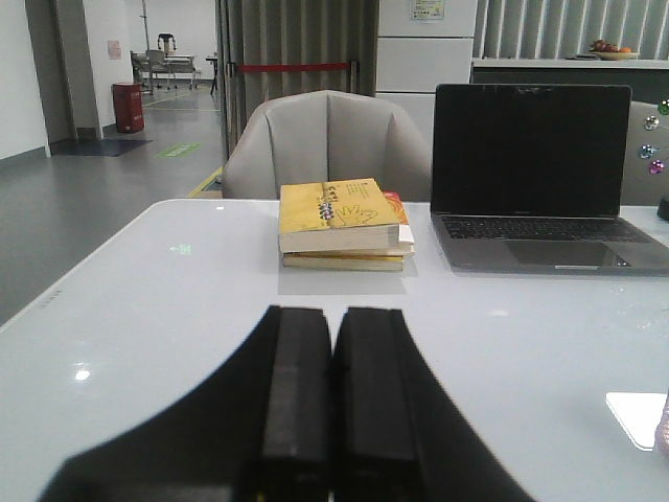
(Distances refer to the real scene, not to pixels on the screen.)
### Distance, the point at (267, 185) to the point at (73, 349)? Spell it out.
Sixty-eight centimetres

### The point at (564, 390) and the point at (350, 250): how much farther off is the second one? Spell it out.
Twenty centimetres

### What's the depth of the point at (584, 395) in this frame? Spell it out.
Forty-two centimetres

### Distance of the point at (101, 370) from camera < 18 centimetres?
No

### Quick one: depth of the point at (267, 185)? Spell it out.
One hundred eleven centimetres

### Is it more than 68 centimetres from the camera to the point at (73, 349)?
No

